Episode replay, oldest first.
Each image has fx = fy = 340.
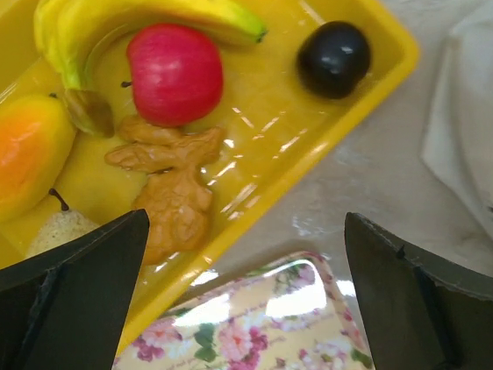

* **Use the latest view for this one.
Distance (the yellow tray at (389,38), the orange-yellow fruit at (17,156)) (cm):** 30
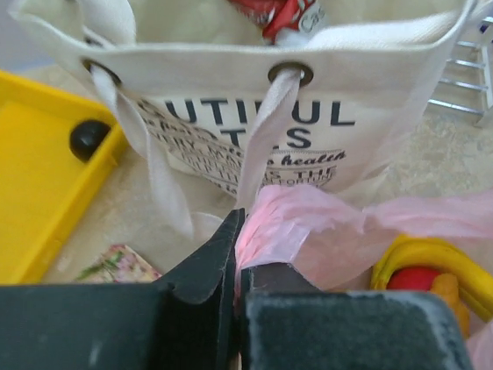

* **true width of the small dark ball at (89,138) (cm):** 4
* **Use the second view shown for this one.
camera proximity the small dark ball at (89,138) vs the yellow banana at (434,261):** yellow banana
